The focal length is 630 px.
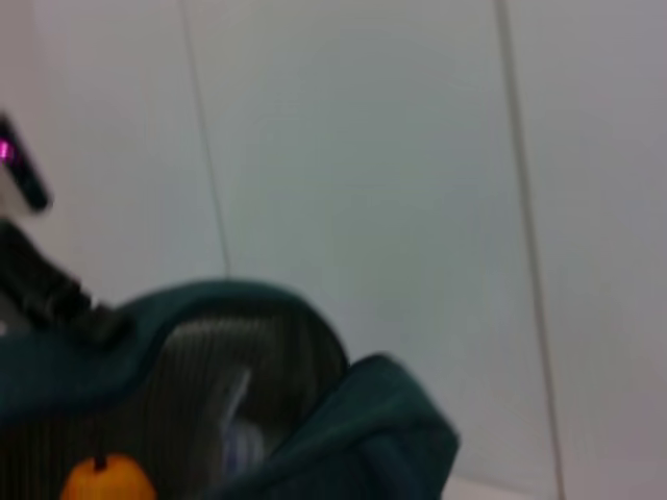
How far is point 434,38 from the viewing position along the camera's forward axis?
1.564 ft

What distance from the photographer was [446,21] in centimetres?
46.8

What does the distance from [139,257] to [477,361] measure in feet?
1.58

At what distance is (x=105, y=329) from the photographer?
10.91 inches

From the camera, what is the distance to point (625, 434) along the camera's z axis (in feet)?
1.39

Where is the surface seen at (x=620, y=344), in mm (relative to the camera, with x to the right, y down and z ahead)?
(184, 60, 419)

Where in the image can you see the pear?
[104, 481]

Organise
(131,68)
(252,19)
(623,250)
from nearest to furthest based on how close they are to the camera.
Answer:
(623,250), (252,19), (131,68)

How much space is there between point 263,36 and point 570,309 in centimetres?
37.4

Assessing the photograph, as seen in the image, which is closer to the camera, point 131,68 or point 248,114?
point 248,114

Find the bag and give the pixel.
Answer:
[344,436]

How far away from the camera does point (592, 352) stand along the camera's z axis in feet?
1.42

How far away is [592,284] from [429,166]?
0.15 metres

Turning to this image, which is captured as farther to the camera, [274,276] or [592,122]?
[274,276]

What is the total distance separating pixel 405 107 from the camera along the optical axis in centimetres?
50.3

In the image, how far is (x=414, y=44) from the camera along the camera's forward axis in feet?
1.60

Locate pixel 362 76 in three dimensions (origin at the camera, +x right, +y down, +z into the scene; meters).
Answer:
(0.018, -0.147, 0.527)

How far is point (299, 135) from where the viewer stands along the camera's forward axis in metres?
0.59
